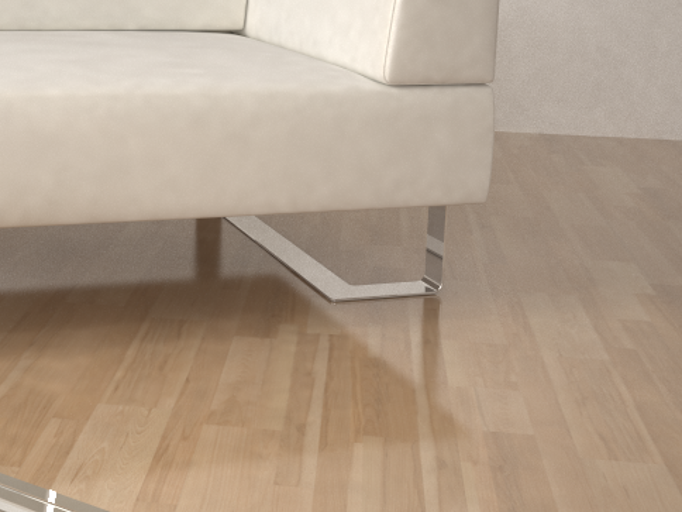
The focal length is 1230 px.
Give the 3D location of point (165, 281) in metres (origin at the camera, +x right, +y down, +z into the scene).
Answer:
(-0.30, 0.04, 2.10)

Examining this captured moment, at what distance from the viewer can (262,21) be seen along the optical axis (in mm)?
2258

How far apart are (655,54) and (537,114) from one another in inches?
14.6

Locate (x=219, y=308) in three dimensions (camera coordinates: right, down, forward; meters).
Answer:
(-0.19, 0.08, 1.98)

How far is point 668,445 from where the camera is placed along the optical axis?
159 cm

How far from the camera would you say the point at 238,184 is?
176 cm

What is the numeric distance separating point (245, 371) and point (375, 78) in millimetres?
476

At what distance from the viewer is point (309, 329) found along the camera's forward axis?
1.91m

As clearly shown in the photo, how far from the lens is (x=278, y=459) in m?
1.47

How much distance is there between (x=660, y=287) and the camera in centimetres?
223

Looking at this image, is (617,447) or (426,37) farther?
(426,37)

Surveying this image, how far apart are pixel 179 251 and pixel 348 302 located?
392 millimetres

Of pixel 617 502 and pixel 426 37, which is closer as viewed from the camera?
pixel 617 502

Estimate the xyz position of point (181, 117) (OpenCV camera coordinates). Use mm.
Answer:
(-222, -191, 1702)

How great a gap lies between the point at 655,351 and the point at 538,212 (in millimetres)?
848

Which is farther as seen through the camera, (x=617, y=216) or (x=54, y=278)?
(x=617, y=216)

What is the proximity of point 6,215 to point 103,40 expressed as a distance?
1.63 ft

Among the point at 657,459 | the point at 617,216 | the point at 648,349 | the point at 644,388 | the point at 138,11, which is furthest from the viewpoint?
the point at 617,216

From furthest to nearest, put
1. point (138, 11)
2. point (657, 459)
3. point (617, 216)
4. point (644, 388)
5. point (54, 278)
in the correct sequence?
point (617, 216), point (138, 11), point (54, 278), point (644, 388), point (657, 459)

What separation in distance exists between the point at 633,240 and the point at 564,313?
0.54m

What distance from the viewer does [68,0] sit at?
2186 millimetres

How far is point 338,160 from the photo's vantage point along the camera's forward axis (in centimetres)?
181

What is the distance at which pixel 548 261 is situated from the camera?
7.71 feet
